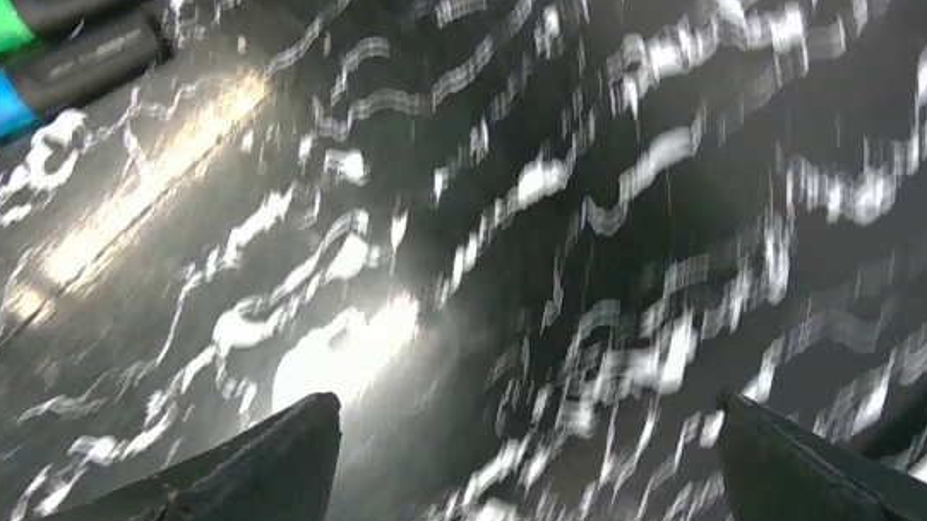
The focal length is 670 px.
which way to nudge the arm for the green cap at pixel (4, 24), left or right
Left.
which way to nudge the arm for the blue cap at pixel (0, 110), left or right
Left.
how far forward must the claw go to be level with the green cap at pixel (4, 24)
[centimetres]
Roughly 23.6 cm.
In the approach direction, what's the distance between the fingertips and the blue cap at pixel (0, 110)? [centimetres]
Roughly 20.9 cm.
